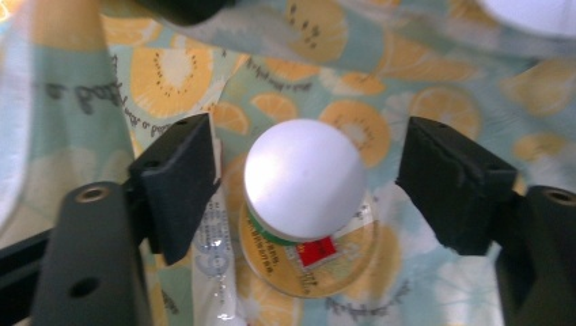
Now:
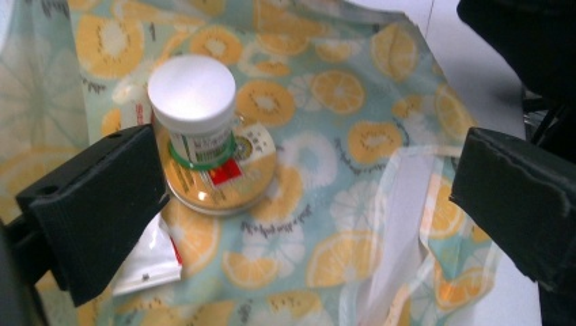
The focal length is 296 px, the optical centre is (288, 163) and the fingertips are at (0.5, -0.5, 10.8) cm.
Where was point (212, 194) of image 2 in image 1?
[301, 279]
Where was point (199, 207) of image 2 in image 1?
[284, 293]
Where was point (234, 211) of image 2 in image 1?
[324, 296]
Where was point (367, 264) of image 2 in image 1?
out of view
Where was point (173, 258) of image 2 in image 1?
out of view
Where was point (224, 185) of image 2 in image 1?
[316, 266]
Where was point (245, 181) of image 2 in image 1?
[341, 261]
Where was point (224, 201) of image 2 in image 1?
[315, 288]
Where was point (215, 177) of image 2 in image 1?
[304, 254]
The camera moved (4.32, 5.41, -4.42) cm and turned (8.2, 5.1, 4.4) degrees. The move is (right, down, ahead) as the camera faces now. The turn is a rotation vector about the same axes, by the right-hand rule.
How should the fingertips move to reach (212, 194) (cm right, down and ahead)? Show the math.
In image 1: (301, 279)
Lens distortion: small
Without the rotation = (301, 279) rotated by (-8.2, -5.1, -4.4) degrees = (286, 330)
Disparity in y = 330 − 194 = 136 px
Pixels from centre = 330 − 163 = 167 px
Depth = (focal length × move down − pixels from centre × move ahead) ÷ disparity = (296 × 5.41 − 167 × (-4.42)) ÷ 136 = (1601.36 − (-738.14)) ÷ 136 = 2339.5 ÷ 136 = 17.2 cm
Right of the camera = (x − centre x) × depth ÷ focal length = (212 − 288) × 17.2 ÷ 296 = -4.4 cm
Down from the camera = (y − centre y) × depth ÷ focal length = (194 − 163) × 17.2 ÷ 296 = 1.8 cm
Offset = (right, down, depth) − fingertips = (-4.4, 1.8, 17.2) − (0.5, -0.5, 10.8) = (-4.9, 2.3, 6.4) cm
Between the fingers? no
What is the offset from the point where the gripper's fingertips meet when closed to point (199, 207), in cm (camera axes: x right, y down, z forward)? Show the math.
In image 1: (284, 293)
Lens distortion: small
Without the rotation = (284, 293) rotated by (-8.2, -5.1, -4.4) degrees = (269, 349)
Disparity in y = 349 − 207 = 142 px
Pixels from centre = 349 − 163 = 186 px
Depth = (focal length × move down − pixels from centre × move ahead) ÷ disparity = (296 × 5.41 − 186 × (-4.42)) ÷ 142 = (1601.36 − (-822.12)) ÷ 142 = 2423.48 ÷ 142 = 17.1 cm
Right of the camera = (x − centre x) × depth ÷ focal length = (199 − 288) × 17.1 ÷ 296 = -5.1 cm
Down from the camera = (y − centre y) × depth ÷ focal length = (207 − 163) × 17.1 ÷ 296 = 2.5 cm
Offset = (right, down, depth) − fingertips = (-5.1, 2.5, 17.1) − (0.5, -0.5, 10.8) = (-5.6, 3.0, 6.3) cm
Between the fingers? no
